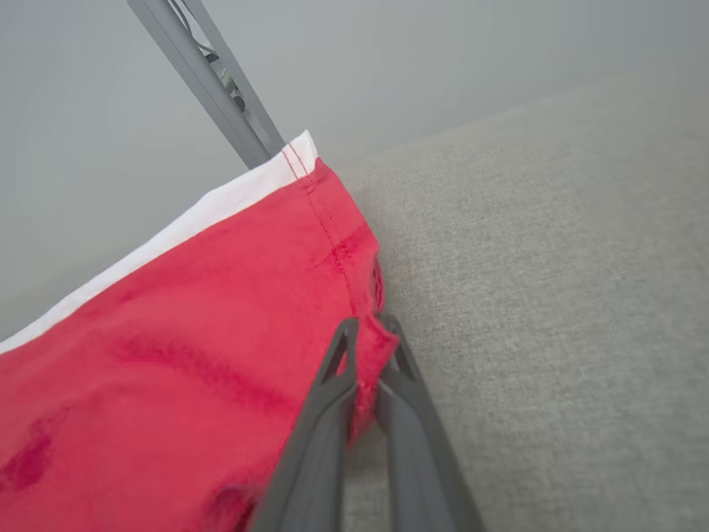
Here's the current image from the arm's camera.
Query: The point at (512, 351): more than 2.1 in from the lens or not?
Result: Yes
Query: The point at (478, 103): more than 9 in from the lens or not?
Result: Yes
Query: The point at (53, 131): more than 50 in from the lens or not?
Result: No
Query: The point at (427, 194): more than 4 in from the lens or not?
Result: Yes
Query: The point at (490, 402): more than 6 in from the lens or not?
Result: No
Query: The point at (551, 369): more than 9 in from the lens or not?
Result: No
